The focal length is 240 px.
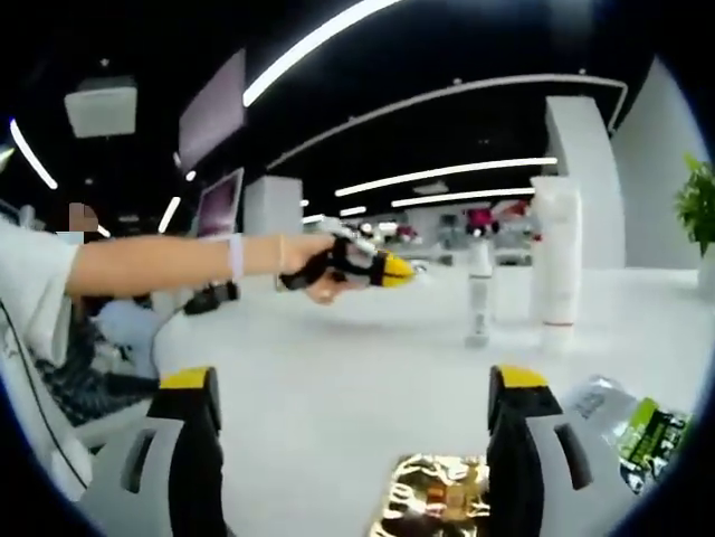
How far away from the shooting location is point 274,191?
4583mm

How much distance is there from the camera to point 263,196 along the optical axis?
441.7 cm

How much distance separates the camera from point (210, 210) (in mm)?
793

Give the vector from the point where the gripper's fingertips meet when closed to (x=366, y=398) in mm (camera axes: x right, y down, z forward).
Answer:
(-2, 54, 48)

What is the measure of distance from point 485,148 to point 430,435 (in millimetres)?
4693

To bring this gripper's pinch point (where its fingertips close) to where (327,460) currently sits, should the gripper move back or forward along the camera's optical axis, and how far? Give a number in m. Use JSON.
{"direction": "back", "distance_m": 0.020}

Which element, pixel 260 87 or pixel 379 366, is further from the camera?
pixel 260 87

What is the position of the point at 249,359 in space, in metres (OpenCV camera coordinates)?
(-0.127, 0.112, 0.250)

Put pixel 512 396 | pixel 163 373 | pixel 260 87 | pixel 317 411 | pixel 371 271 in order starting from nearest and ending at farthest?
pixel 512 396, pixel 317 411, pixel 163 373, pixel 371 271, pixel 260 87

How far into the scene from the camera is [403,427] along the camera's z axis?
13.4 centimetres

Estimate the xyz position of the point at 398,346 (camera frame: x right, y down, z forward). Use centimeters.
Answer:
(5.2, 9.8, 27.8)

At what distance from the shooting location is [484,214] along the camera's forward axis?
4286mm

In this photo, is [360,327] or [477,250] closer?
[477,250]

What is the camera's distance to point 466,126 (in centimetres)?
295.9

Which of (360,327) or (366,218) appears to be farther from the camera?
(366,218)

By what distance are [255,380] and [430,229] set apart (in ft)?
18.557

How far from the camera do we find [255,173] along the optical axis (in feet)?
14.846

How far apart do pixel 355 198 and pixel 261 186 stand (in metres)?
2.209

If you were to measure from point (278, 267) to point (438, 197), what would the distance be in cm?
557.5

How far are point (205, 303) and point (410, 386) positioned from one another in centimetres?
49.3

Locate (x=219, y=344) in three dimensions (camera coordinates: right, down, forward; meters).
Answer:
(-0.197, 0.112, 0.291)

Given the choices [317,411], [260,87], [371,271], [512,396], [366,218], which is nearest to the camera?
[512,396]

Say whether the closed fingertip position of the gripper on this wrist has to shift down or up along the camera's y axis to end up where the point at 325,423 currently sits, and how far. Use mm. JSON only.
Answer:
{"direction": "down", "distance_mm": 59}

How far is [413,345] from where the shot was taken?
0.275 metres

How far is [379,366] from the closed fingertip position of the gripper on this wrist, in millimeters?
116

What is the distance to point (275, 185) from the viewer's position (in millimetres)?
4596

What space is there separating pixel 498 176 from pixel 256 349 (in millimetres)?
5639
